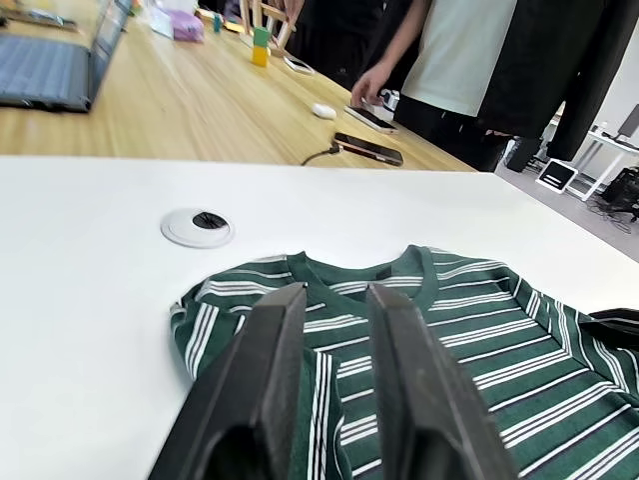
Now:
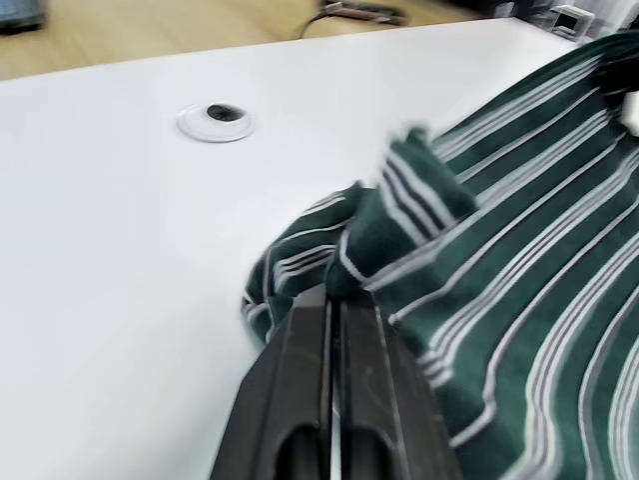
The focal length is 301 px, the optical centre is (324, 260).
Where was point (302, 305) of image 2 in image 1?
on the gripper
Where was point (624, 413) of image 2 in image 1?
out of view
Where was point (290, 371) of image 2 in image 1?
on the gripper
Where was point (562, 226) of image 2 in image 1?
hidden
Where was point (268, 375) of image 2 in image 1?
on the gripper
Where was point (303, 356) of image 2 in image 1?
on the gripper
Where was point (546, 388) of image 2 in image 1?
out of view
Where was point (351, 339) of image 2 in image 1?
on the gripper
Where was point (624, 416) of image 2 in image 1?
out of view
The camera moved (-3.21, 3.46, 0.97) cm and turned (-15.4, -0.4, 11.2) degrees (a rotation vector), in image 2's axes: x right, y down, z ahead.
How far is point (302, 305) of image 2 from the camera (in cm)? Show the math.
In image 1: it moves with the camera, so can't triangulate
Estimated depth ≈ 7.4 cm
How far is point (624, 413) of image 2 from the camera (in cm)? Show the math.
In image 1: out of view, so can't triangulate
Estimated depth ≈ 13.7 cm
